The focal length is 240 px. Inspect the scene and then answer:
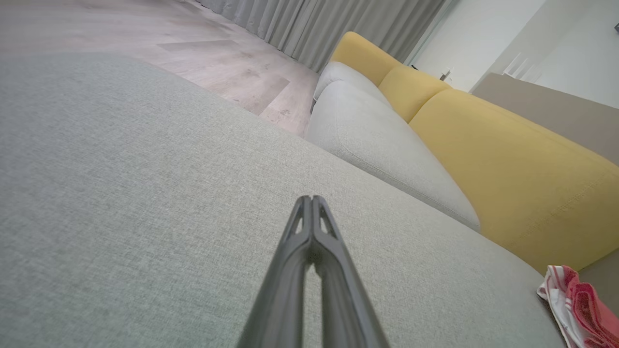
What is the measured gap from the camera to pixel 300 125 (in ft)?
4.975

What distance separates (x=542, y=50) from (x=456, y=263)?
204.4cm

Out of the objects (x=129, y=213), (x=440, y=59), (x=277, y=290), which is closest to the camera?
(x=277, y=290)

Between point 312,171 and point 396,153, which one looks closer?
point 312,171

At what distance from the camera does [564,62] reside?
1369 mm

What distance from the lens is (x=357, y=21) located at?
10.116 ft

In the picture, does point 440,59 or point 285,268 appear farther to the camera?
point 440,59

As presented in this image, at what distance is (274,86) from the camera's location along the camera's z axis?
6.111 ft

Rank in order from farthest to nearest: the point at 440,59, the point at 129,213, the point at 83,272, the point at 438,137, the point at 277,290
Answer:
the point at 440,59 > the point at 438,137 > the point at 129,213 > the point at 83,272 > the point at 277,290

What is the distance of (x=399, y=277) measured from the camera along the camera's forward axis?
23.6 cm

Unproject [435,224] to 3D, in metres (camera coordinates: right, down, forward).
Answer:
(0.208, 0.067, 0.387)

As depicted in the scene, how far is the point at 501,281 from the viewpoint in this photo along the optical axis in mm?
349

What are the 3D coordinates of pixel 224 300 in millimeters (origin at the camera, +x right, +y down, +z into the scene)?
(-52, 72, 144)

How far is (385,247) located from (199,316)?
0.642 feet

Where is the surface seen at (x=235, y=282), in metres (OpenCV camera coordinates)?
(-0.049, 0.065, 0.155)

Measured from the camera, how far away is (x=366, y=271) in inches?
8.67

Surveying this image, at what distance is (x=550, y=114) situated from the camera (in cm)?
104.5

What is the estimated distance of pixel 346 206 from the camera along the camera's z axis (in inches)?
11.35

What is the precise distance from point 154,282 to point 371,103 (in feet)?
3.927

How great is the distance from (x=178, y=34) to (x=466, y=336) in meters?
2.176

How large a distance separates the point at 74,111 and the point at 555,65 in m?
2.266

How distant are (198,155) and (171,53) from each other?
4.909 feet

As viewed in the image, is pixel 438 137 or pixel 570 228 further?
pixel 438 137
